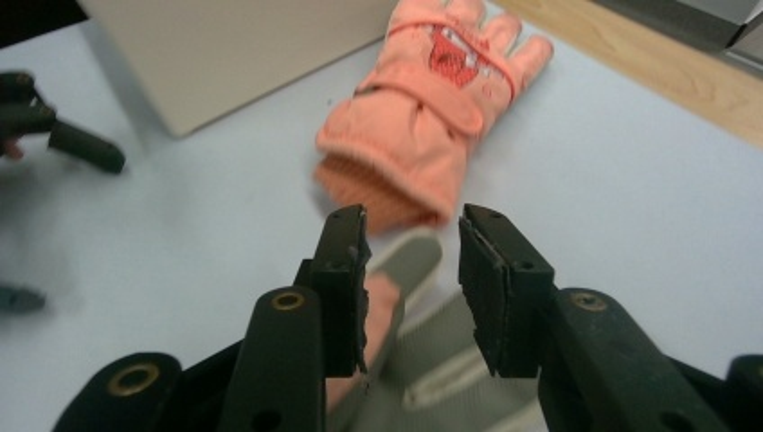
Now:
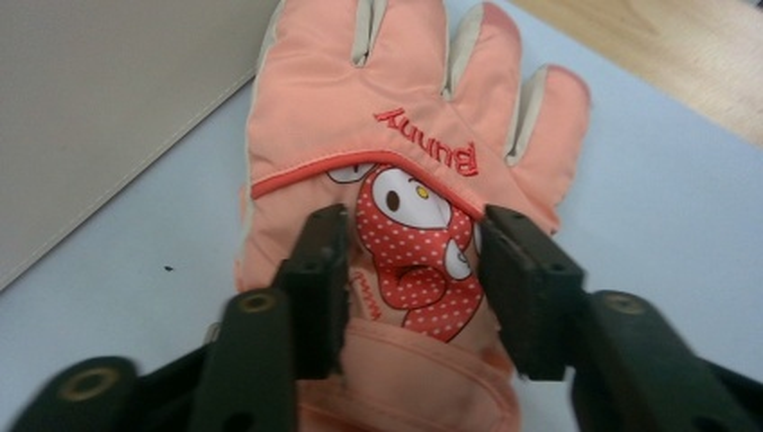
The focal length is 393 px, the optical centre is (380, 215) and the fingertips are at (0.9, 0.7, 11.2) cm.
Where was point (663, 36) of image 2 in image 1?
[619, 53]
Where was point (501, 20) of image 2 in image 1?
[513, 15]
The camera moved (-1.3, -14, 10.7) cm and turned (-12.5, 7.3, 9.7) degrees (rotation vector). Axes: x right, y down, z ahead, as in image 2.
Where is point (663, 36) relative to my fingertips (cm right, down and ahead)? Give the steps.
In image 1: (619, 53)
Lens distortion: small
Without the rotation = (619, 53) rotated by (12.5, -7.3, -9.7) degrees = (542, -82)
Disparity in x = 542 - 663 = -121 px
Pixels from centre = 542 - 380 = 162 px
Depth = (focal length × move right - pixels from centre × move ahead) / disparity = (393 × (-1.3) - 162 × 10.7) / (-121) = (-510.9 - 1733.4) / (-121) = -2244.3 / (-121) = 18.5 cm
Right of the camera ≈ 13.5 cm
Down from the camera ≈ -8.5 cm
Offset = (right, down, depth) - fingertips = (13.5, -8.5, 18.5) - (0.9, 0.7, 11.2) = (12.6, -9.2, 7.3) cm
Between the fingers? no
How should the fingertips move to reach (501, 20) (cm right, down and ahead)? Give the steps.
In image 1: (513, 15)
Lens distortion: small
Without the rotation = (513, 15) rotated by (12.5, -7.3, -9.7) degrees = (428, -118)
Disparity in y = -118 - 20 = -138 px
Pixels from centre = -118 - 215 = -333 px
Depth = (focal length × move down - pixels from centre × move ahead) / disparity = (393 × (-14) - (-333) × 10.7) / (-138) = (-5502 - (-3563.1)) / (-138) = -1938.9 / (-138) = 14.1 cm
Right of the camera = (x - centre x) × depth / focal length = (501 - 380) × 14.1 / 393 = 4.3 cm
Down from the camera = (y - centre y) × depth / focal length = (20 - 215) × 14.1 / 393 = -7.0 cm
Offset = (right, down, depth) - fingertips = (4.3, -7.0, 14.1) - (0.9, 0.7, 11.2) = (3.4, -7.7, 2.9) cm
Between the fingers? no
